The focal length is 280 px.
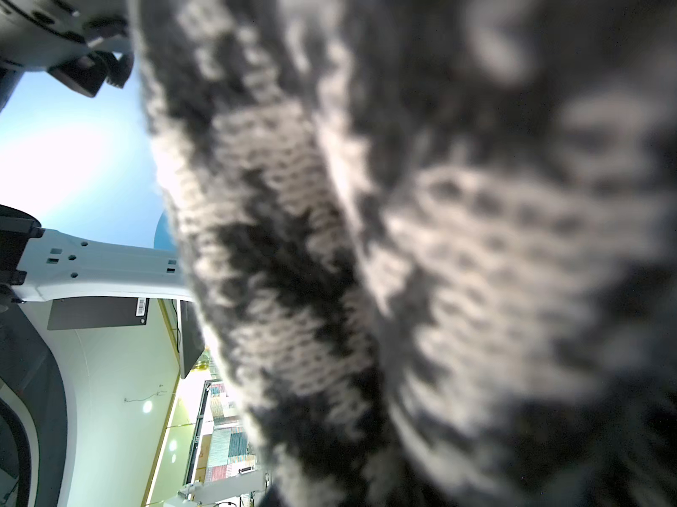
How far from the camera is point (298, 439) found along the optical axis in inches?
2.47

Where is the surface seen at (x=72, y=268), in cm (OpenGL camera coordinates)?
(-27.2, -1.4, -31.1)

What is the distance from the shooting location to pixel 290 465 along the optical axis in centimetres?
6.3

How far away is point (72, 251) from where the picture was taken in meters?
0.314

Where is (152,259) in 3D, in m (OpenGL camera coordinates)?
(-0.218, -0.006, -0.351)

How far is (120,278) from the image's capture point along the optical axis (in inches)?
13.10

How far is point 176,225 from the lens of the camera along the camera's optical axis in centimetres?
6.5

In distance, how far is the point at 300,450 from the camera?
0.062 metres

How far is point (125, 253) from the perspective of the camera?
1.109ft

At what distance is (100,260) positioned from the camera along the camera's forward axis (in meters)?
0.325

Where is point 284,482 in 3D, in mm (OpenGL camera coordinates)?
(-11, -46, -63)

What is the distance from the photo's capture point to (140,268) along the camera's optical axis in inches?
13.52
